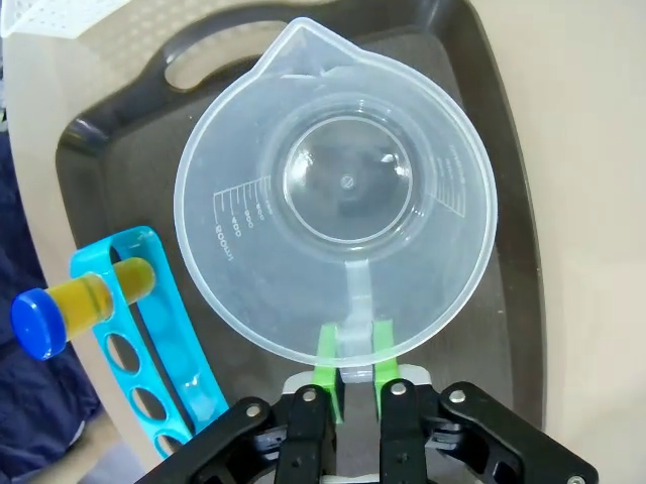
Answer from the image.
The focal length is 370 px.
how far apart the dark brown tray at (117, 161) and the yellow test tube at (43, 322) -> 136 millimeters.
